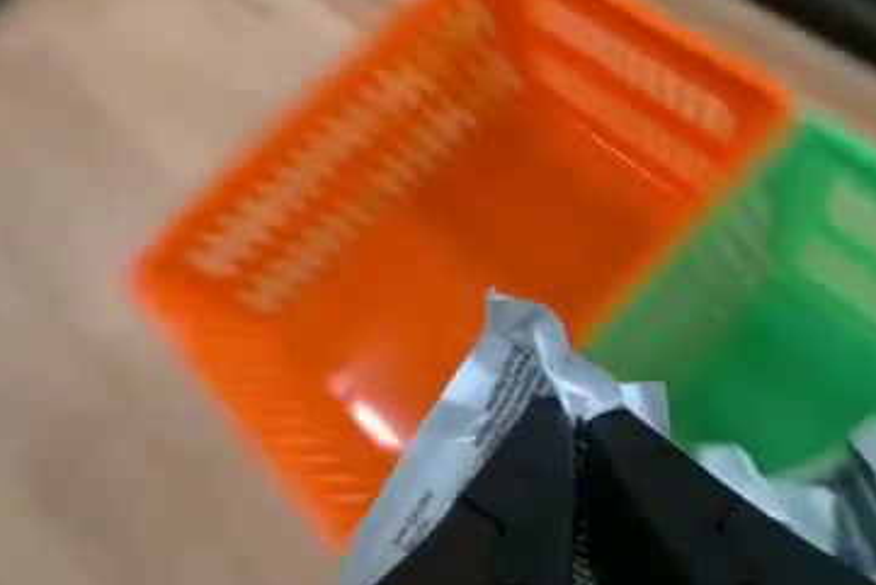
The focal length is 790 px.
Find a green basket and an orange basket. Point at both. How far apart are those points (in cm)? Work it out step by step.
Green basket: pixel (848, 304), depth ≈ 21.8 cm
Orange basket: pixel (508, 151), depth ≈ 26.7 cm
Gap across the image ≈ 10.7 cm
Depth gap = 26.7 − 21.8 = 4.9 cm
Total distance = √(gap across the image² + depth gap²) = √(10.7² + 4.9²) = 11.8 cm
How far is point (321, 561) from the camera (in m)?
0.23
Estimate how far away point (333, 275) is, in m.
0.26
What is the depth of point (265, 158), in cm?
22.3
